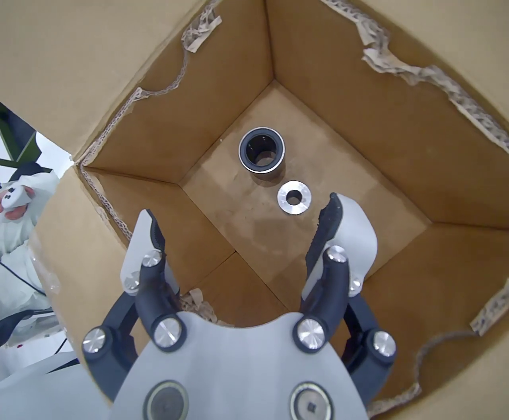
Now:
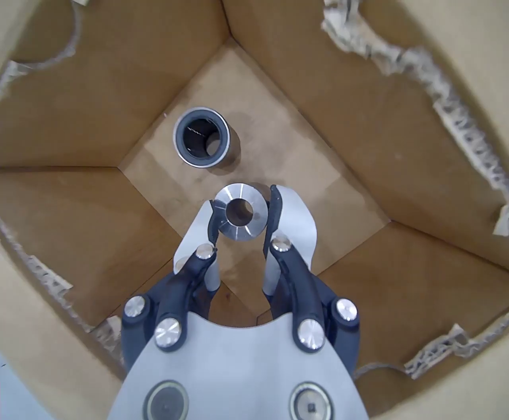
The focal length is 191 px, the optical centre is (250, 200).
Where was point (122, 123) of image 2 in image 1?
[191, 145]
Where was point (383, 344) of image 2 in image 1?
[445, 319]
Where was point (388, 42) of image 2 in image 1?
[410, 65]
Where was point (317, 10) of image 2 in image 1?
[358, 50]
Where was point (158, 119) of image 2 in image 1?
[215, 143]
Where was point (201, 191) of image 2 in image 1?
[250, 202]
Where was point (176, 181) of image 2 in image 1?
[229, 194]
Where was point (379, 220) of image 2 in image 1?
[420, 222]
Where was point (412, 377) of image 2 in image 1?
[480, 333]
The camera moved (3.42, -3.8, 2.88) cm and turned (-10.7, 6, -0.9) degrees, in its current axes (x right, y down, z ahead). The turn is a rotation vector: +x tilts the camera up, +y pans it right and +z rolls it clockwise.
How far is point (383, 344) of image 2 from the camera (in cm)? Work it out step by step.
In image 1: (445, 319)
Lens distortion: too large to triangulate
Depth by eye ~ 12.4 cm
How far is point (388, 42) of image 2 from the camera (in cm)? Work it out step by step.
In image 1: (410, 65)
Lens distortion: too large to triangulate
Depth by eye ~ 7.4 cm
